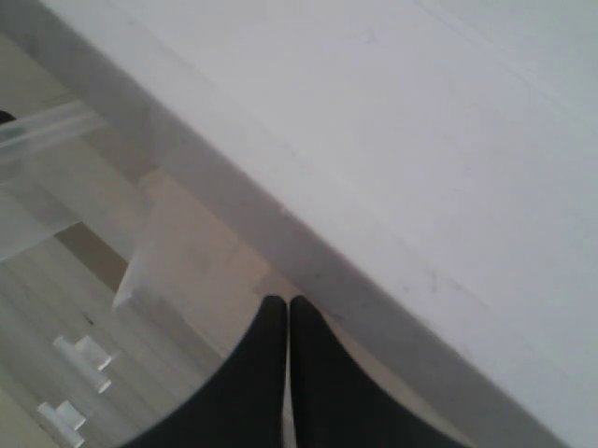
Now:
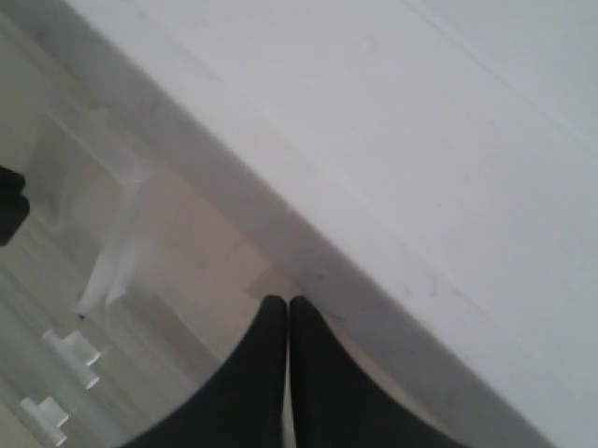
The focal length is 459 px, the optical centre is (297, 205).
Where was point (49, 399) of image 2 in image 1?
[66, 403]
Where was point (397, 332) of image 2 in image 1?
[397, 330]
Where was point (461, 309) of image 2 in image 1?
[461, 304]
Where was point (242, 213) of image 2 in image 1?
[238, 216]
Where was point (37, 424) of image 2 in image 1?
[55, 428]
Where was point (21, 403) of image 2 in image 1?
[39, 408]
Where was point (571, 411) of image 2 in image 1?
[577, 402]
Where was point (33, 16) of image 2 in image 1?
[23, 29]
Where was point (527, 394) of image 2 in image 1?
[531, 387]
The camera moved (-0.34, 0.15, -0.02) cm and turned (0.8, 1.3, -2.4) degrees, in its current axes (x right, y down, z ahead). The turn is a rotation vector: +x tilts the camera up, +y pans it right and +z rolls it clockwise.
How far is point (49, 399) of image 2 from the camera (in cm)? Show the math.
Same point in image 1: (66, 403)
Lens distortion: small
Corrected for the turn = (66, 403) rotated by (-0.8, -1.3, 2.4) degrees = (43, 403)
Disparity in x = 43 − 49 = -6 px, too small to triangulate
Depth ≈ 21.6 cm
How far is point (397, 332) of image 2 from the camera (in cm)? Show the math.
Same point in image 1: (397, 330)
Lens distortion: small
Corrected for the turn = (397, 330) rotated by (-0.8, -1.3, 2.4) degrees = (381, 340)
Disparity in x = 381 − 397 = -16 px
Pixels from centre = 381 − 297 = 84 px
Depth = (focal length × move right − pixels from centre × move ahead) ÷ disparity = (459 × (-0.34) − 84 × (-0.02)) ÷ (-16) = (-156.06 − (-1.68)) ÷ (-16) = -154.38 ÷ (-16) = 9.6 cm
